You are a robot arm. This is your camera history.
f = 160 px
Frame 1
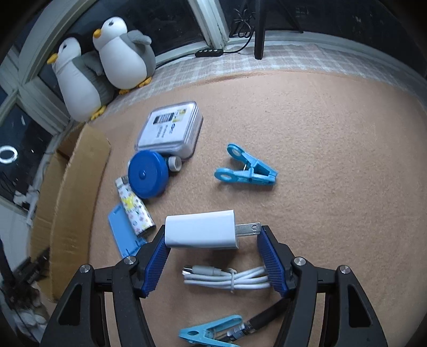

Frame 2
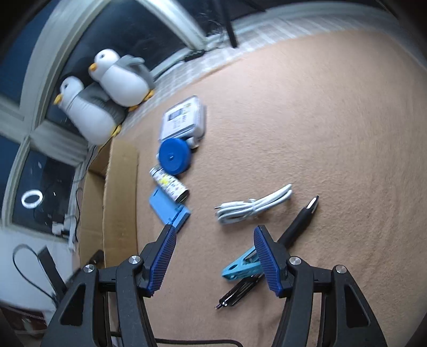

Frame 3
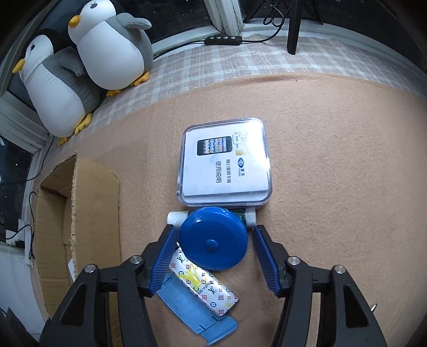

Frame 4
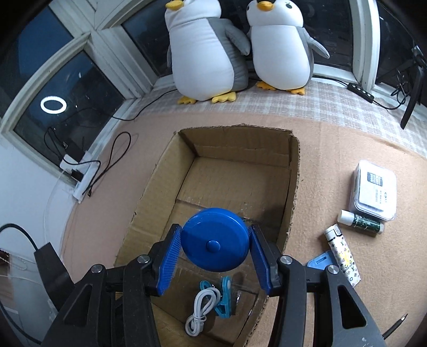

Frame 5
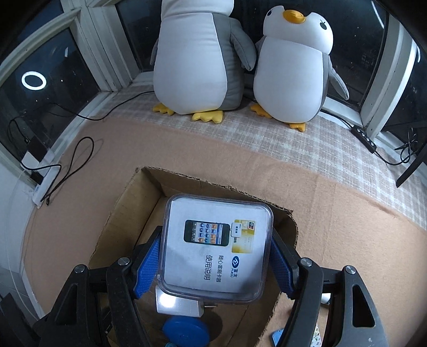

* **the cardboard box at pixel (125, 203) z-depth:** 15.9 cm.
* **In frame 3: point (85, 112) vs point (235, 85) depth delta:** 7.1 cm.
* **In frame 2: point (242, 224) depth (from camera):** 16.0 cm.
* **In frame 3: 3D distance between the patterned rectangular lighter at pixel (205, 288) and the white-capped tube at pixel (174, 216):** 6.2 cm.
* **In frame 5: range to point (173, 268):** 9.0 cm.
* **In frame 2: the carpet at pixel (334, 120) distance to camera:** 13.3 cm.
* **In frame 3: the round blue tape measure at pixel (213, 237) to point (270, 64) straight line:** 22.6 cm.
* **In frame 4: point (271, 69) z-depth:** 24.1 cm.
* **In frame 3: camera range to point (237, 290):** 11.3 cm.
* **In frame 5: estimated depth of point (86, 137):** 32.0 cm.
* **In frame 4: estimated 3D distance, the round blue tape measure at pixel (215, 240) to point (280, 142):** 13.5 cm.
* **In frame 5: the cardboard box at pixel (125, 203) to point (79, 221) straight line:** 16.1 cm.
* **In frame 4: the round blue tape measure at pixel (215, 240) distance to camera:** 10.5 cm.
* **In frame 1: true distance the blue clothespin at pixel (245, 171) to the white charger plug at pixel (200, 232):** 6.3 cm.
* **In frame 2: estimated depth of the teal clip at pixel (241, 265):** 13.0 cm.
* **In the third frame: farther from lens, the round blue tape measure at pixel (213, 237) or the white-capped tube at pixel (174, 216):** The white-capped tube.
